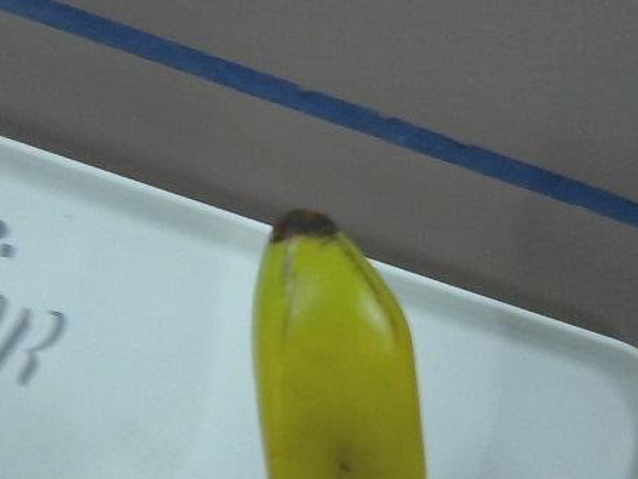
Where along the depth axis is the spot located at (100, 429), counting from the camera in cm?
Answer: 24.4 cm.
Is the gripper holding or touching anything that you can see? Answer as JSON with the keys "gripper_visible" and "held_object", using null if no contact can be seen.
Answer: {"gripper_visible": false, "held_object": null}
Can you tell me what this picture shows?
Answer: The tip of a yellow banana is seen close up over a white object with dark lettering, with a blue strip running across a grey-brown surface beyond it.
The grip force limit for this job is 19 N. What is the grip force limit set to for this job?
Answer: 19 N
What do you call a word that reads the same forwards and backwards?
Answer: A palindrome
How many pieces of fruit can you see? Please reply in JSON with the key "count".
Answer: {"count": 1}
